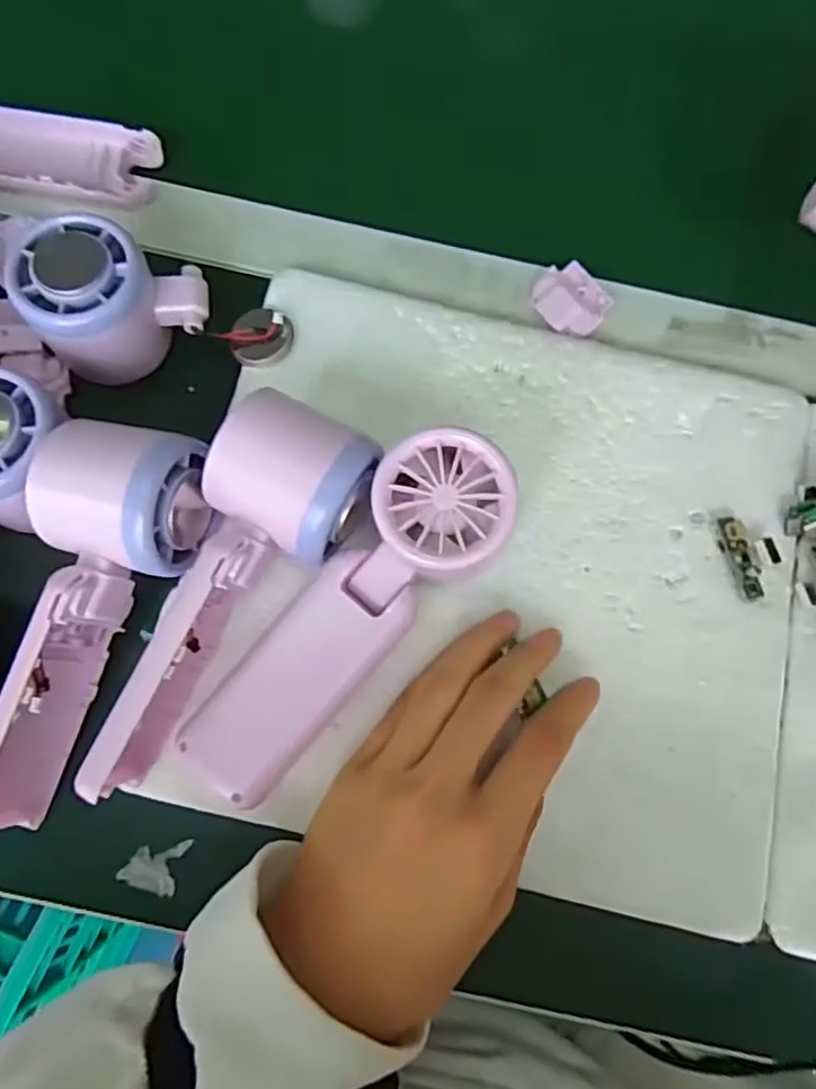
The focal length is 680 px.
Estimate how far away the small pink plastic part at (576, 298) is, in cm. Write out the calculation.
Edges: (543, 273), (597, 328)
Actual size ≈ 4.0 cm
Apparent size = √((597 − 543)² + (328 − 273)²) = 77 px
Distance = focal length × actual size / apparent size = 680 × 4.0 / 77 = 35.3 cm
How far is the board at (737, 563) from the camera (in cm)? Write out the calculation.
Edges: (722, 516), (760, 599)
Actual size ≈ 4.1 cm
Apparent size = √((760 − 722)² + (599 − 516)²) = 91 px
Distance = focal length × actual size / apparent size = 680 × 4.1 / 91 = 30.6 cm
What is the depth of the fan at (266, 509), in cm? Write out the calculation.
Edges: (300, 404), (94, 803)
Actual size ≈ 17.3 cm
Apparent size = √((300 − 94)² + (803 − 404)²) = 449 px
Distance = focal length × actual size / apparent size = 680 × 17.3 / 449 = 26.2 cm
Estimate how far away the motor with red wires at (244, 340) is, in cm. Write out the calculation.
Edges: (204, 334), (294, 334)
Actual size ≈ 4.2 cm
Apparent size = 294 − 204 = 90 px
Distance = focal length × actual size / apparent size = 680 × 4.2 / 90 = 31.7 cm
